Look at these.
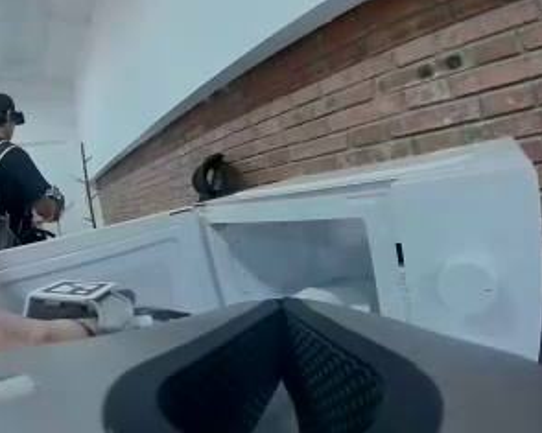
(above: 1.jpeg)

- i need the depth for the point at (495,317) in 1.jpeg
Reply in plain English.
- The camera is separated from the point at (495,317) in 1.jpeg by 16.1 cm.
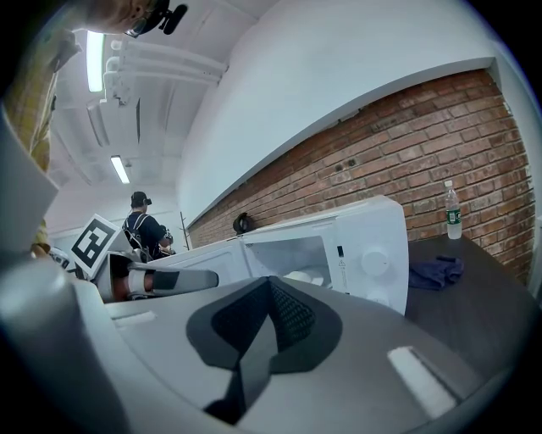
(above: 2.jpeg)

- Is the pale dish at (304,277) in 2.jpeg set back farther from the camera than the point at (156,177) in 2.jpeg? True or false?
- false
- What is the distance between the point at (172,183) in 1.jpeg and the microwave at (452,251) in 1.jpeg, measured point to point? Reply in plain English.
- In the real scene, the point at (172,183) in 1.jpeg and the microwave at (452,251) in 1.jpeg are separated by 170.6 cm, point to point.
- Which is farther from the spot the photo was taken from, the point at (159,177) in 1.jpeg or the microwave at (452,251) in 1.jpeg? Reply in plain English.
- Between the point at (159,177) in 1.jpeg and the microwave at (452,251) in 1.jpeg, the one lying at greater depth is the point at (159,177) in 1.jpeg.
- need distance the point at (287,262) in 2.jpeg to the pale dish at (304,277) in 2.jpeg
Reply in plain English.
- The 3D distance between the point at (287,262) in 2.jpeg and the pale dish at (304,277) in 2.jpeg comes to 22.9 cm.
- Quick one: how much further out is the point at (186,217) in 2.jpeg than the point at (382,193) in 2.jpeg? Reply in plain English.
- How much farther the point at (186,217) in 2.jpeg is than the point at (382,193) in 2.jpeg from the camera: 218.6 cm.
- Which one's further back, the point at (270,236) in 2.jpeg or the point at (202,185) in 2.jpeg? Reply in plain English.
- Between the point at (202,185) in 2.jpeg and the point at (270,236) in 2.jpeg, the one that lies farther from the camera is the point at (202,185) in 2.jpeg.
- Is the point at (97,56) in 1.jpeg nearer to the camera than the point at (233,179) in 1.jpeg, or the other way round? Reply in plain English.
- Of the point at (233,179) in 1.jpeg and the point at (97,56) in 1.jpeg, the one in front from the camera's view is the point at (233,179) in 1.jpeg.
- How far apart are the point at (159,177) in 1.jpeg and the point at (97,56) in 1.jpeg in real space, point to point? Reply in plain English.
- The Euclidean distance from the point at (159,177) in 1.jpeg to the point at (97,56) in 1.jpeg measures 160.2 cm.
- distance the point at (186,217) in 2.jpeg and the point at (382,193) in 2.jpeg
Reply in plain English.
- distance from the point at (186,217) in 2.jpeg to the point at (382,193) in 2.jpeg is roughly 335.3 cm
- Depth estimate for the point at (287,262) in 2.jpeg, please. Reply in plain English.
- The estimated depth of the point at (287,262) in 2.jpeg from the camera is 58.2 cm.
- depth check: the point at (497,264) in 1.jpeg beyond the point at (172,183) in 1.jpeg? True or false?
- false
